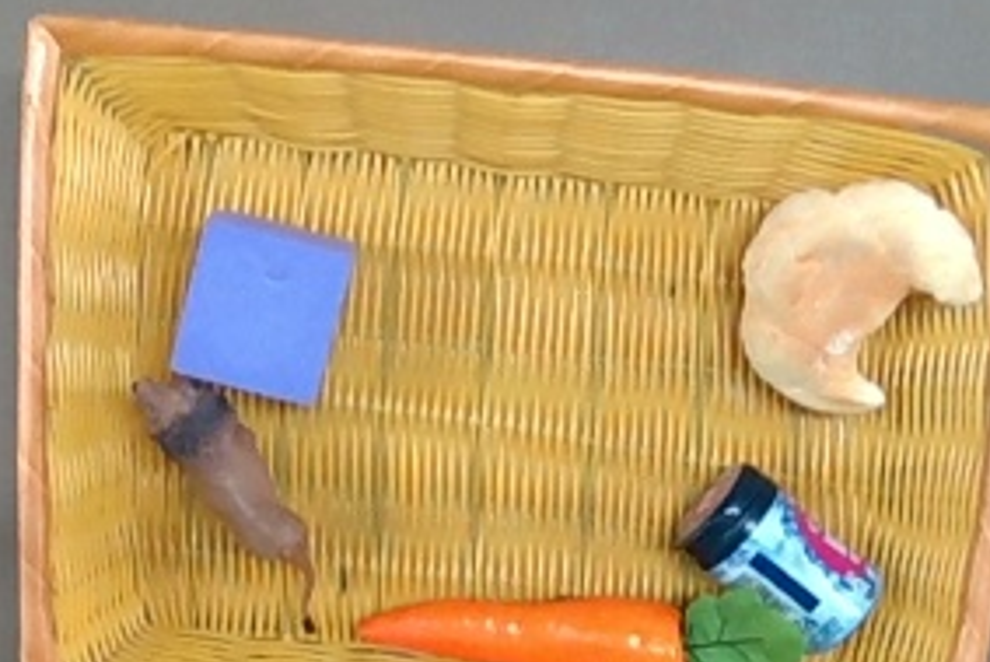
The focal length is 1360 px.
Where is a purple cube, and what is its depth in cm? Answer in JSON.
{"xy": [264, 313], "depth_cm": 52.9}
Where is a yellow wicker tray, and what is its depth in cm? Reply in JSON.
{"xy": [543, 390], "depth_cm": 59.4}
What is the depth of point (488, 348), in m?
0.591
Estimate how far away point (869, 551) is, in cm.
58.7
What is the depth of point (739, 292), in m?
0.583
